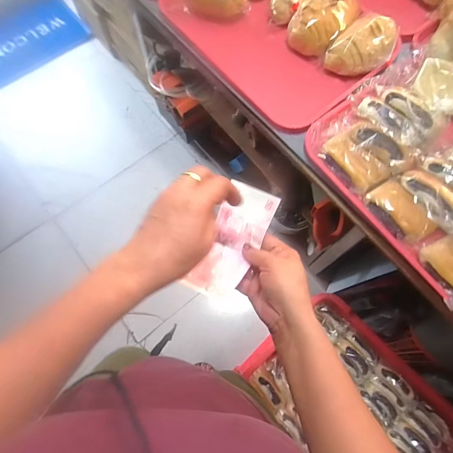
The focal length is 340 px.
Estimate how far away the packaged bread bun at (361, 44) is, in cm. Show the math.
Edges: (334, 73), (394, 20)
Real size ~ 14.0 cm
Size in the image = sqrt((394 - 334)**2 + (73 - 20)**2) = 80 px
Depth = focal length * real size / size in the image = 340 * 14.0 / 80 = 59.5 cm
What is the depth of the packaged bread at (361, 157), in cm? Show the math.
Edges: (345, 129), (389, 178)
Real size ~ 10.6 cm
Size in the image = sqrt((389 - 345)**2 + (178 - 129)**2) = 66 px
Depth = focal length * real size / size in the image = 340 * 10.6 / 66 = 54.6 cm
